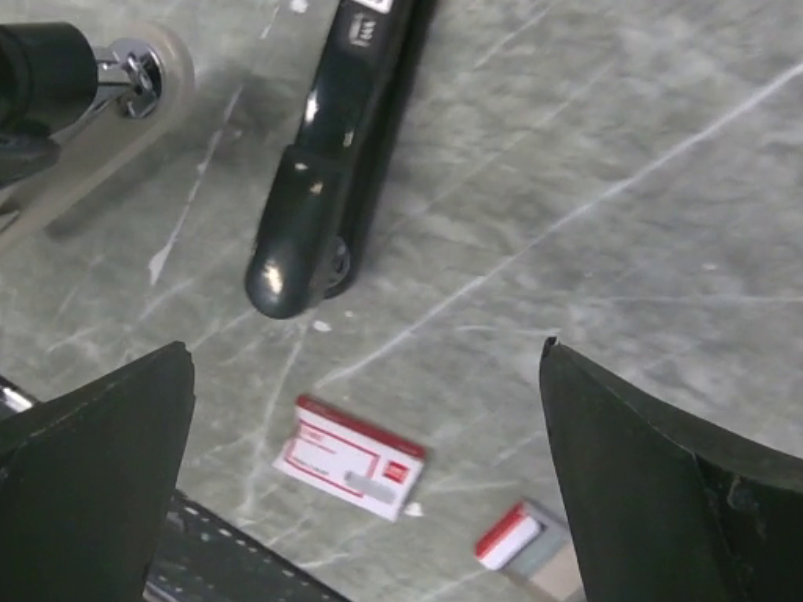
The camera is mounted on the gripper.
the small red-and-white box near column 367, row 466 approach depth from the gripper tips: 4.0 centimeters
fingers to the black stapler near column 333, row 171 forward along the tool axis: 8.9 centimeters
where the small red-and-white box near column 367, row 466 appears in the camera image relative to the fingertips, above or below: Below
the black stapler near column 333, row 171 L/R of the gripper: Left
